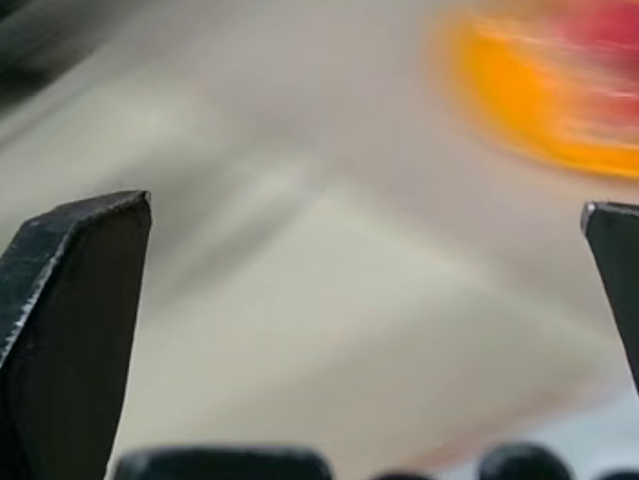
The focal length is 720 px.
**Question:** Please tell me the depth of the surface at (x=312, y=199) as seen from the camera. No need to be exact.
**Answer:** 0.37 metres

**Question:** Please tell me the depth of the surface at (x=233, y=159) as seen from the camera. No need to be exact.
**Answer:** 0.39 metres

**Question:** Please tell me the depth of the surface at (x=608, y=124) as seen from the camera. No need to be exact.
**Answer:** 0.38 metres

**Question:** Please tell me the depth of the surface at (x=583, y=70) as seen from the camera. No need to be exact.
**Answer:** 0.40 metres

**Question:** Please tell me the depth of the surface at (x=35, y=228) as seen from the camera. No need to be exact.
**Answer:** 0.08 metres

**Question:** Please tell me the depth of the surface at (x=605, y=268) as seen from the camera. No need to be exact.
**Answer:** 0.10 metres

